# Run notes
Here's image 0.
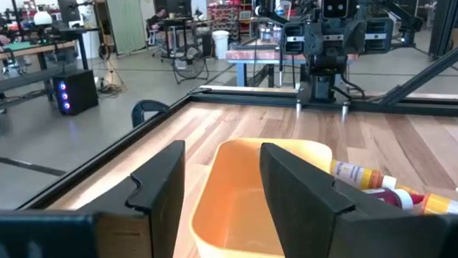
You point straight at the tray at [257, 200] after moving 0.066 meters right and 0.200 meters down.
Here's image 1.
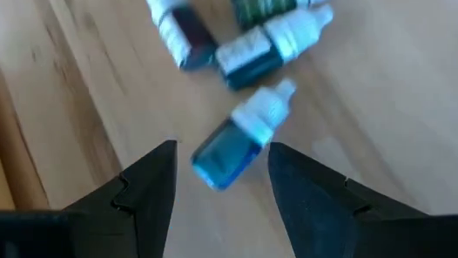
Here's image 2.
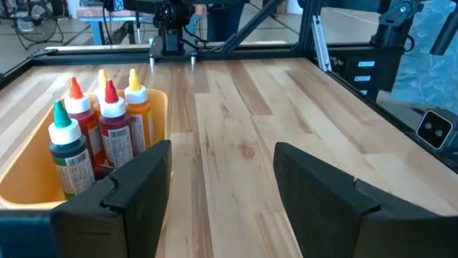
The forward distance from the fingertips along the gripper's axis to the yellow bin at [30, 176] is 0.137 meters.
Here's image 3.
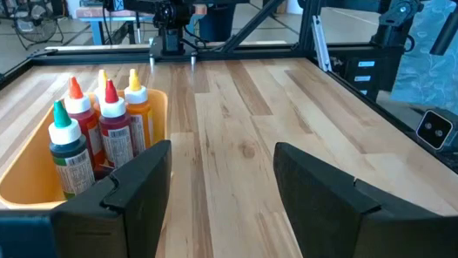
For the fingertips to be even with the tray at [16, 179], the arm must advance 0.117 meters.
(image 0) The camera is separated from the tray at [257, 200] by 0.390 meters.
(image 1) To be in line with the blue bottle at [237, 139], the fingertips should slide 0.003 meters right.
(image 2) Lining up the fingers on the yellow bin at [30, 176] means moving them 0.178 meters left and 0.102 meters down.
